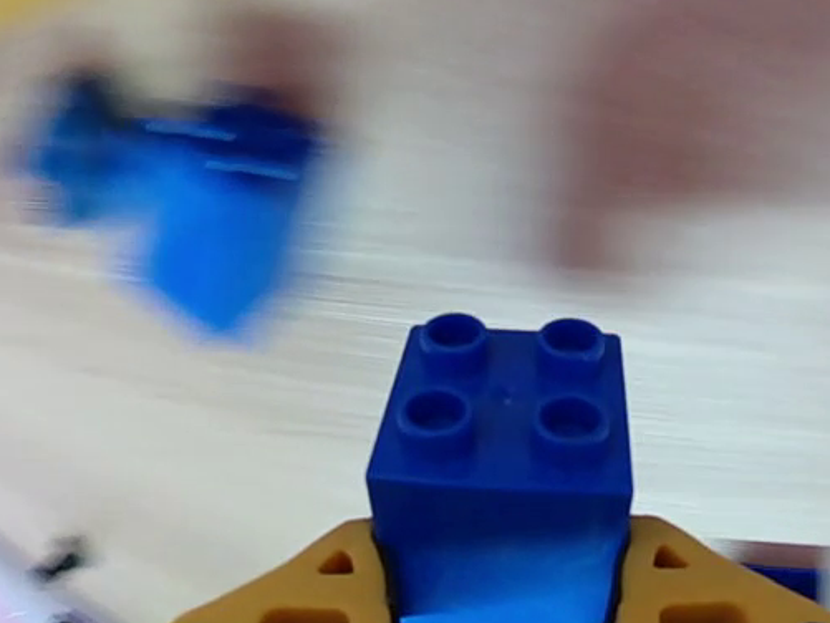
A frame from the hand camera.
fingers -> the blue two-by-two lego seen at x=502, y=448: lateral, vertical, depth?
(A) left: 0.0 inches, up: 0.9 inches, forward: 0.0 inches (B) left: 0.0 inches, down: 0.9 inches, forward: 0.0 inches
A
